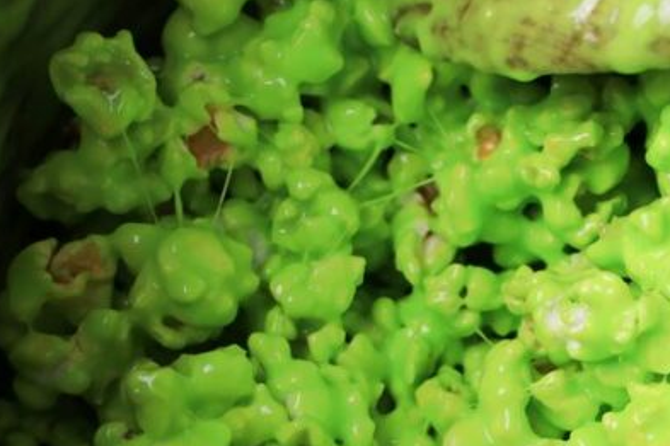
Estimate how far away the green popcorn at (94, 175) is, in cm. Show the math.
Edge pixels: (17, 195), (164, 176)
Actual size: about 3.0 cm
Size in the image = sqrt((164 - 17)^2 + (195 - 176)^2) = 148 px
Focal length: about 2670 px
Depth = focal length * actual size / size in the image = 2670 * 3.0 / 148 = 54.1 cm
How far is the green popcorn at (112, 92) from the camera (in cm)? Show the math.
Edge pixels: (77, 38), (134, 127)
Actual size: about 2.2 cm
Size in the image = sqrt((134 - 77)^2 + (127 - 38)^2) = 106 px
Depth = focal length * actual size / size in the image = 2670 * 2.2 / 106 = 55.4 cm
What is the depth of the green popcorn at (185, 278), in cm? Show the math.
Edge pixels: (131, 284), (259, 284)
Actual size: about 2.6 cm
Size in the image = 259 - 131 = 128 px
Depth = focal length * actual size / size in the image = 2670 * 2.6 / 128 = 54.2 cm
